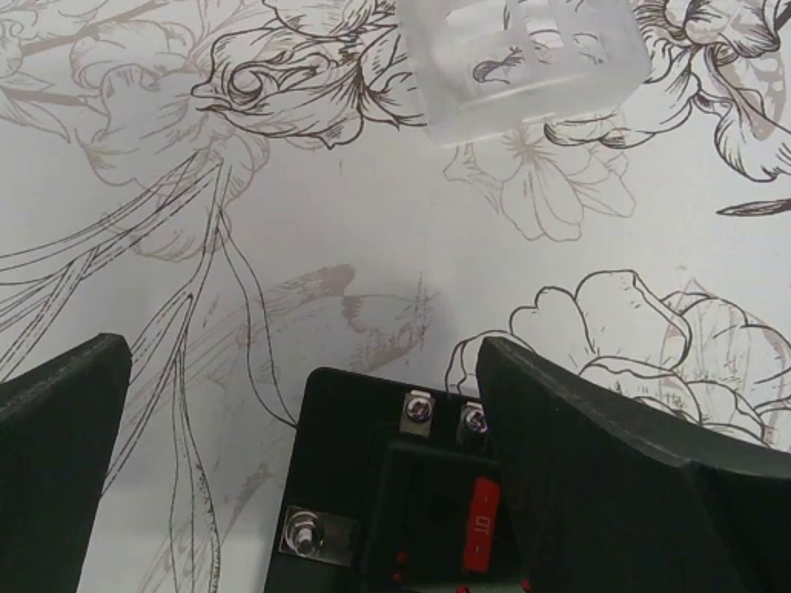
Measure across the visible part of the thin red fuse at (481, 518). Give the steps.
Real size ≈ 2.1 cm
Endpoints: (474, 570), (488, 479)
Size in the image = sqrt((488 - 474)^2 + (570 - 479)^2) = 92 px
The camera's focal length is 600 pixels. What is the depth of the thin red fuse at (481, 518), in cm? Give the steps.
Depth = focal length * real size / size in the image = 600 * 2.1 / 92 = 13.7 cm
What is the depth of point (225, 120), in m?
0.18
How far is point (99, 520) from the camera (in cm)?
16.2
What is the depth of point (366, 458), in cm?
15.4
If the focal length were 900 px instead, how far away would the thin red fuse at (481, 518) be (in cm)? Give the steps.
Depth = focal length * real size / size in the image = 900 * 2.1 / 92 = 20.5 cm
